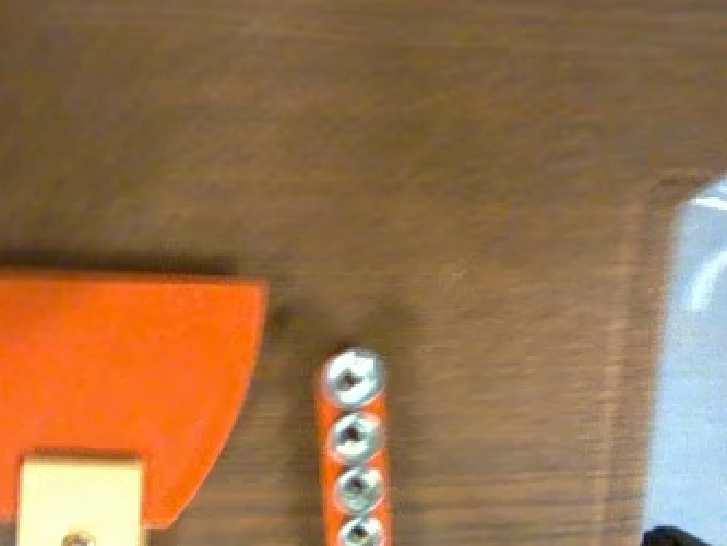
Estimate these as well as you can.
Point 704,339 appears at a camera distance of 23.0 cm.
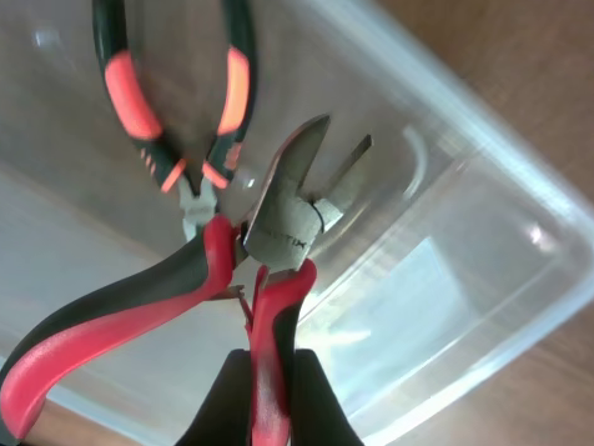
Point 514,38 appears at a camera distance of 18.9 cm.
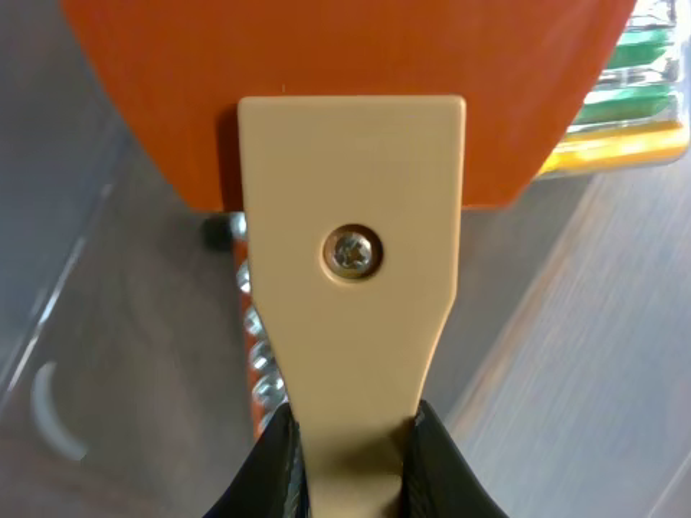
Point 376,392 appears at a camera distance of 7.8 cm.
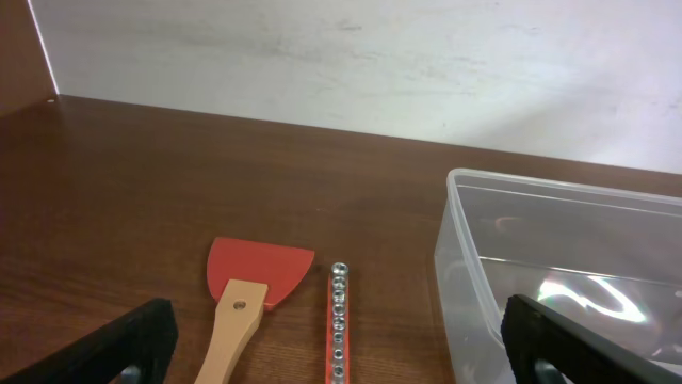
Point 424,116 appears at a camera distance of 60.1 cm.
